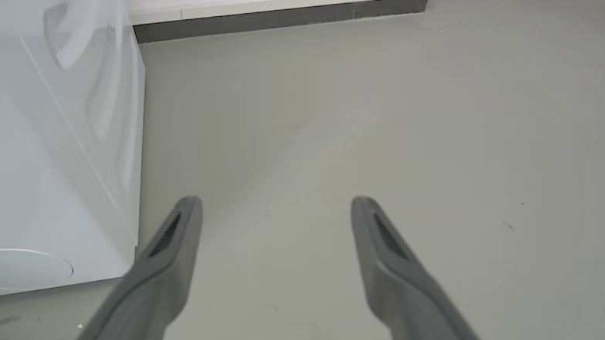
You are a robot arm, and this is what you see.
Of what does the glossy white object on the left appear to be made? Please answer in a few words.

Painted metal or plastic

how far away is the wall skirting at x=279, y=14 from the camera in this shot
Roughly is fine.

About 877 millimetres

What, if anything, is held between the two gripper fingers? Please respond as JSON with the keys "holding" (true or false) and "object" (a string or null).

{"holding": false, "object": null}

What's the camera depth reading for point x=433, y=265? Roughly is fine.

About 536 millimetres

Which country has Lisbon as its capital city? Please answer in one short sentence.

Lisbon is the capital city of Portugal.

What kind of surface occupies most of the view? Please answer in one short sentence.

Most of the view is occupied by a smooth, plain grey floor.

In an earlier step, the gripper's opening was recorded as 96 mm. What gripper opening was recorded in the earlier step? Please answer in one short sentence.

The recorded gripper opening was 96 mm.

